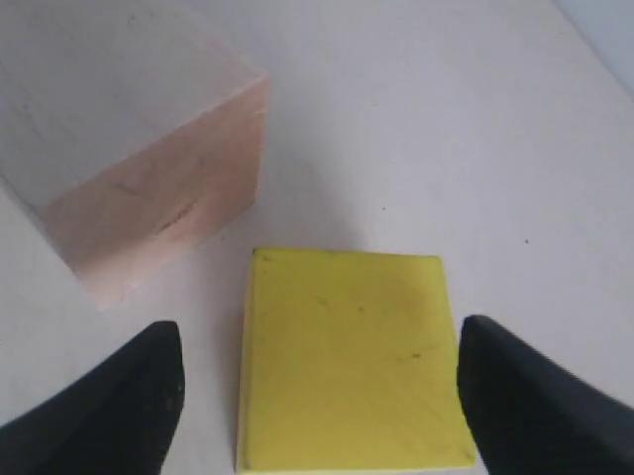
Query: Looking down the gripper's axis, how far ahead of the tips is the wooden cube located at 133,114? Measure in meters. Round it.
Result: Around 0.04 meters
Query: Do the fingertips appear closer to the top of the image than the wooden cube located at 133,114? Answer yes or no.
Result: No
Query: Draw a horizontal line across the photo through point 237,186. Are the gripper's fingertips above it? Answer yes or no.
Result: No
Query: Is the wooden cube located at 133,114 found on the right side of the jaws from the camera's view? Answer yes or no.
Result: No
